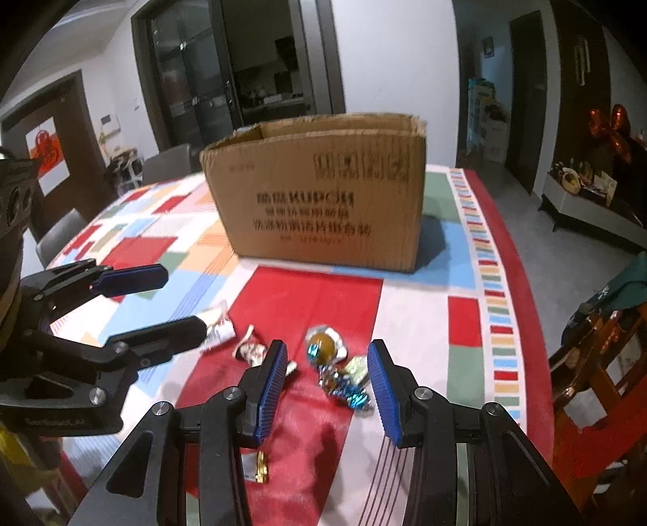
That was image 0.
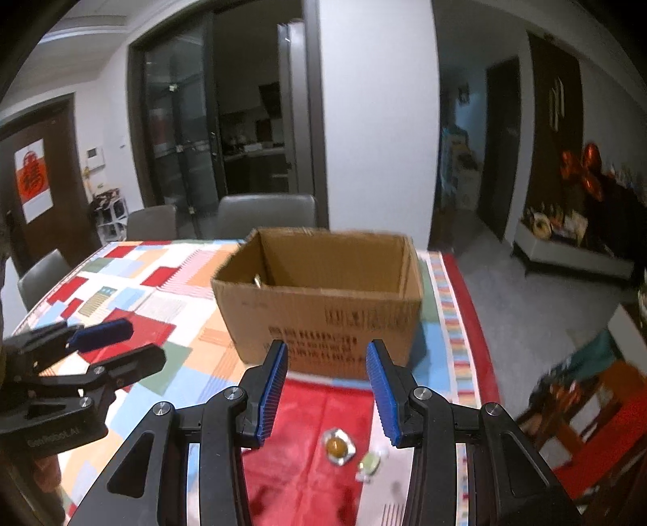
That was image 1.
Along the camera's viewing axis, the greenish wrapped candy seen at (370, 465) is 0.212 m out.
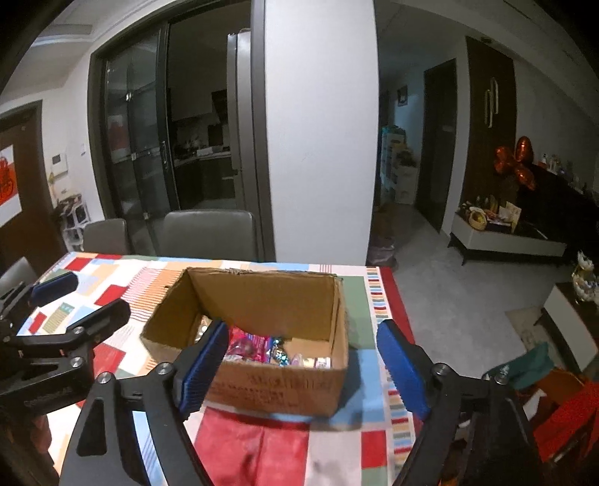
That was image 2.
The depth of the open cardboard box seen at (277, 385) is 0.207 m.
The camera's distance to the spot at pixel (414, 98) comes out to 2.594 m.
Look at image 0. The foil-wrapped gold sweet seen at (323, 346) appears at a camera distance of 0.202 m.
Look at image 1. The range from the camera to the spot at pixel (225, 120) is 3.085 m.
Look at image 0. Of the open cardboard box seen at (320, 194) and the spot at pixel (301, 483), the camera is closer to the spot at pixel (301, 483).
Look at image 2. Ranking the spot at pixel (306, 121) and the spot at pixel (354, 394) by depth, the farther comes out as the spot at pixel (306, 121).
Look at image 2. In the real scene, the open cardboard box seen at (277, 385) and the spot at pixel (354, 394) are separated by 0.155 m, point to point.
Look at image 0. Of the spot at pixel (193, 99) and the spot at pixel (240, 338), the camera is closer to the spot at pixel (240, 338).
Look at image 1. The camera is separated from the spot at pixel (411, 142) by 1.075 m.
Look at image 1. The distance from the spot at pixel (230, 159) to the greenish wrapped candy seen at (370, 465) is 3.444 m.
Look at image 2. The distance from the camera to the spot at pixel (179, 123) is 2.927 m.
